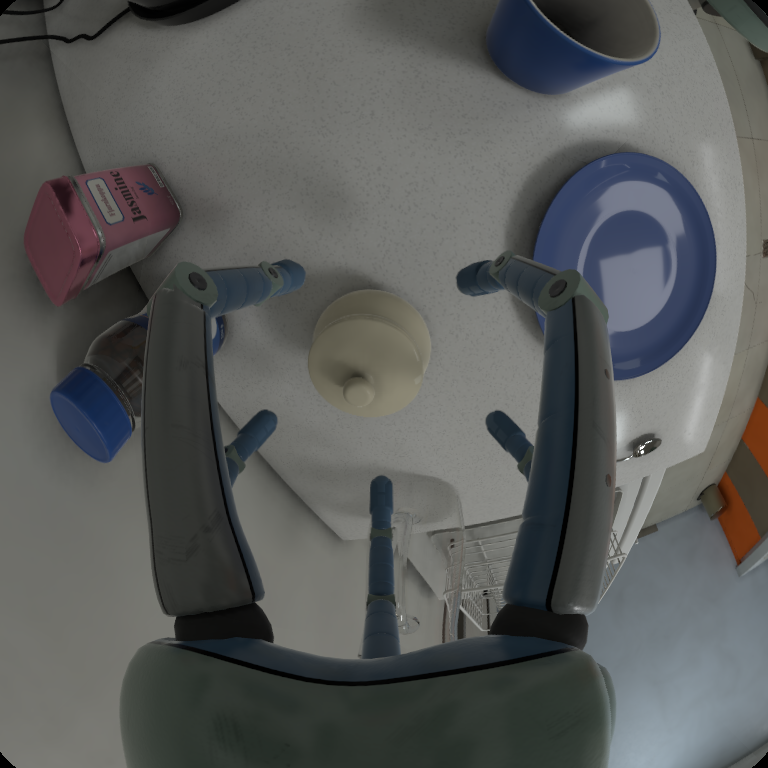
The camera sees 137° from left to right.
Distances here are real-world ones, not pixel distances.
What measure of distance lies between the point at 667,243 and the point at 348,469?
1.353ft

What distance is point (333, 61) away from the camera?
0.141 meters

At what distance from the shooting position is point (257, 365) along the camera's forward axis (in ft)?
0.992

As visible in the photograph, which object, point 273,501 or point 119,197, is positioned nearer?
point 119,197

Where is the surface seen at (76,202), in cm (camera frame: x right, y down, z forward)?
(-20.0, -11.8, 11.4)

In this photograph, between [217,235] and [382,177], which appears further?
[217,235]

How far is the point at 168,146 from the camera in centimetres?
17.7

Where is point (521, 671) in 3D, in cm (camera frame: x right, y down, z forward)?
(1.3, 2.7, 2.0)

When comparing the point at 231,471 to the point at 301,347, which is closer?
the point at 231,471

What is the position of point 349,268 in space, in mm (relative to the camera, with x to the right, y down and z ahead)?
(-27, -90, 238)

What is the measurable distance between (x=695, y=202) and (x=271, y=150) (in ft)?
1.115

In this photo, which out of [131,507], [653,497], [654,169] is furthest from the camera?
[653,497]

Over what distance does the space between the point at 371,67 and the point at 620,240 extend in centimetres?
22.5

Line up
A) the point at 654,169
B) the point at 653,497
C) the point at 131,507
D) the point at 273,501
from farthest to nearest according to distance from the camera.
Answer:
the point at 653,497, the point at 273,501, the point at 131,507, the point at 654,169

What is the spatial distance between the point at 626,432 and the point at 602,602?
2781 millimetres

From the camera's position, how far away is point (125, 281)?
243 mm

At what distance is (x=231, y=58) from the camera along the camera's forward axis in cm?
13.4

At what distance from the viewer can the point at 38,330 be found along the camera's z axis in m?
0.148

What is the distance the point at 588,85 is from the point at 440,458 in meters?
0.386

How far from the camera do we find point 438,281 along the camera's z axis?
0.777 ft

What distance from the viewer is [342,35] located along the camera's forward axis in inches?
5.01

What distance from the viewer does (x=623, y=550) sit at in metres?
0.619

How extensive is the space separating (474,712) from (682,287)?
1.102 feet
